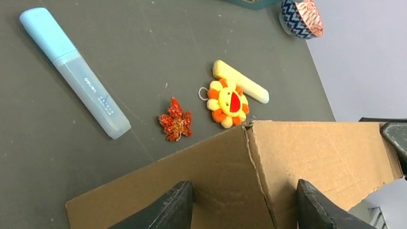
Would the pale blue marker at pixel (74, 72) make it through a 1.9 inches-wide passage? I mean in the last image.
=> Yep.
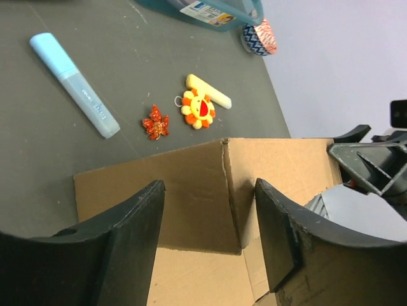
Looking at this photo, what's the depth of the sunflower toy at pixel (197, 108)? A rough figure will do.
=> 15 inches.
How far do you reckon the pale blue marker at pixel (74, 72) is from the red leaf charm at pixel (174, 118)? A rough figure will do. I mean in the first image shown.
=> 4 inches.
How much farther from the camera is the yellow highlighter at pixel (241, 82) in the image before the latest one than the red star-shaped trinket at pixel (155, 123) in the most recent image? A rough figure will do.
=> 4 inches.
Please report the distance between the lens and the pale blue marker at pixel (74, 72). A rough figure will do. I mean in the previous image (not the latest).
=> 10 inches.
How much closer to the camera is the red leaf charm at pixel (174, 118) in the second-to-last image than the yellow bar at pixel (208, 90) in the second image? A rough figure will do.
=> 4 inches.
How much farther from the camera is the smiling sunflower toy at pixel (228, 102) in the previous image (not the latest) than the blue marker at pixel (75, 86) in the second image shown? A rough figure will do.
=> 6 inches.
